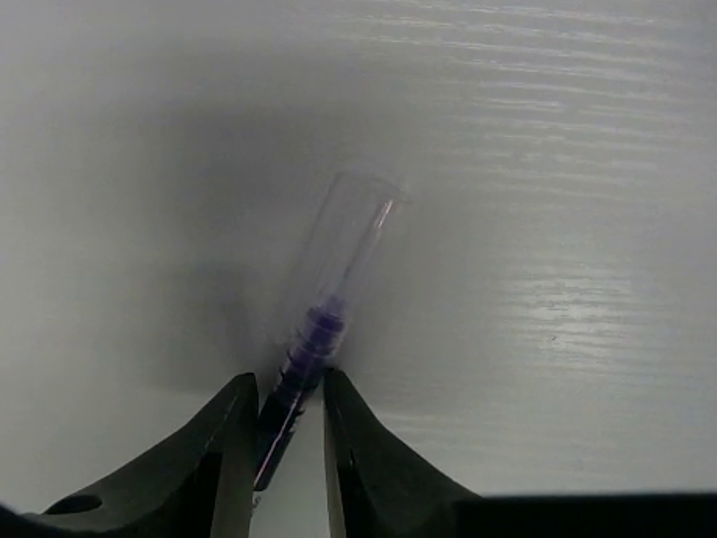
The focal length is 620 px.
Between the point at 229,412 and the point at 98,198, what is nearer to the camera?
the point at 229,412

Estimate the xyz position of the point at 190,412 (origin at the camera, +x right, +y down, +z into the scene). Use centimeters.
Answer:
(-4.3, 3.7, 15.3)

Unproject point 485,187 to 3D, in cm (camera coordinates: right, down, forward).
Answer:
(2.6, -1.7, 13.1)

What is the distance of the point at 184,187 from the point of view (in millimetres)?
133

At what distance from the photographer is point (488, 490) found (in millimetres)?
159

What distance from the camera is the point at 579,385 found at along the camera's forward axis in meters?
0.147

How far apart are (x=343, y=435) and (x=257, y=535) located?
3.33 inches

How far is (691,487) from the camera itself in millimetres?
157

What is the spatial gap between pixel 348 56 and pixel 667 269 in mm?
81

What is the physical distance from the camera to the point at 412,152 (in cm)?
12.9

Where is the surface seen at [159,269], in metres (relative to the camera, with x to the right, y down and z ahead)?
(-0.046, 0.000, 0.140)

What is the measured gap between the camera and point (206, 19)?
0.395 ft

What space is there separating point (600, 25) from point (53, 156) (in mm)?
113

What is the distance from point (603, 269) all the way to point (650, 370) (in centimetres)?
2.9

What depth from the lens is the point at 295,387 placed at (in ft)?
0.475

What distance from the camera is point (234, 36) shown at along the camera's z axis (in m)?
0.121

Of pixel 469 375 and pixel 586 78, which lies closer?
pixel 586 78

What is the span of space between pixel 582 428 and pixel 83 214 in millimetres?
128

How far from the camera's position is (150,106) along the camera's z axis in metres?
0.127

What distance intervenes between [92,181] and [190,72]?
0.109 ft
